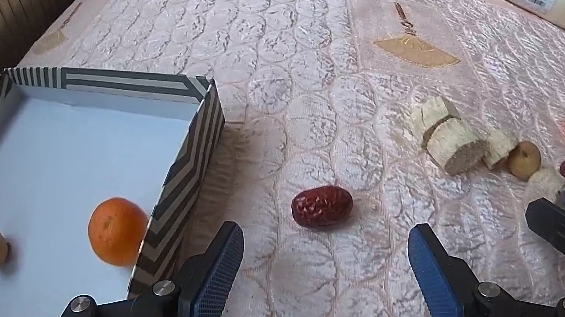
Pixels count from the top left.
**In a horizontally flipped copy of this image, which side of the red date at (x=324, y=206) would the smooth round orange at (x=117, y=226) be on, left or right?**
right

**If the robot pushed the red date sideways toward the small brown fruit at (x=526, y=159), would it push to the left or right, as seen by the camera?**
right

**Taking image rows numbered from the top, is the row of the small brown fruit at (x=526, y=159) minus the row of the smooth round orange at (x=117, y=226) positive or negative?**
negative

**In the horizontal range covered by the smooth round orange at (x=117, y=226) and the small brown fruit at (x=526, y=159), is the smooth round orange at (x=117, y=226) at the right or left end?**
left

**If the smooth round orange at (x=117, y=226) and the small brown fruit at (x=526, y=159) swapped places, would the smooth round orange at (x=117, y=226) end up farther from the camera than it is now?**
yes

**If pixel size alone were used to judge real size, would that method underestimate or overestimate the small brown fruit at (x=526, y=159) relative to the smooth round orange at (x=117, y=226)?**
underestimate

